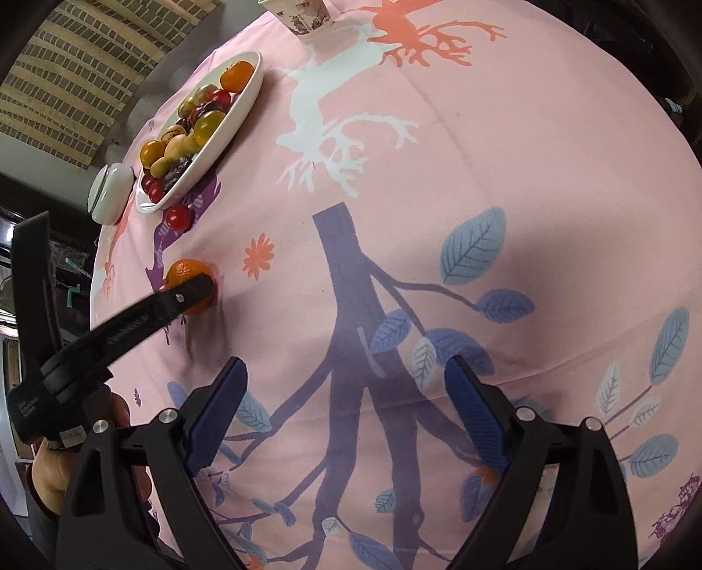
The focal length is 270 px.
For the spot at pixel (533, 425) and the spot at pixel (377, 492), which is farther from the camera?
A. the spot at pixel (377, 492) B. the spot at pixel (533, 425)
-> A
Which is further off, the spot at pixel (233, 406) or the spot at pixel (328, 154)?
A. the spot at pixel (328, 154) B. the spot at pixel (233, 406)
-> A
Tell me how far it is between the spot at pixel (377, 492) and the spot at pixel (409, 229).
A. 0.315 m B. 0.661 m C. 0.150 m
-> C
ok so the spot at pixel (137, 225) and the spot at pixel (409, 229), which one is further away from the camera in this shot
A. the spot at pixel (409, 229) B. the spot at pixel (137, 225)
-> B
